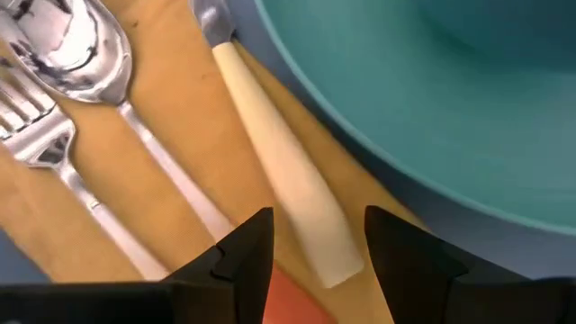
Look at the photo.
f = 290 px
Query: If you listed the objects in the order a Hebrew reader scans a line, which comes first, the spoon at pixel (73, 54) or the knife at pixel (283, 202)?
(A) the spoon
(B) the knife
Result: B
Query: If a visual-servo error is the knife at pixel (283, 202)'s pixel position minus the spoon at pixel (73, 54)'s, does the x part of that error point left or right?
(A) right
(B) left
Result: A
